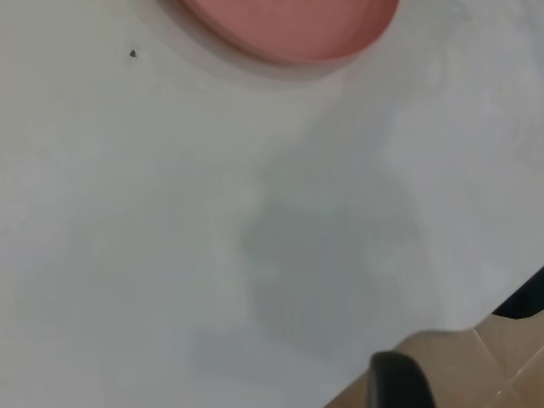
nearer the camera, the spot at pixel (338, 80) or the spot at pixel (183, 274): spot at pixel (183, 274)
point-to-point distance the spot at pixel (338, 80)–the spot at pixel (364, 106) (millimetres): 24
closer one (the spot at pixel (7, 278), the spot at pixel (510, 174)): spot at pixel (7, 278)
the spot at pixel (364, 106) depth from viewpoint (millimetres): 470
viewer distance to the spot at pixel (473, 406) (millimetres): 1346
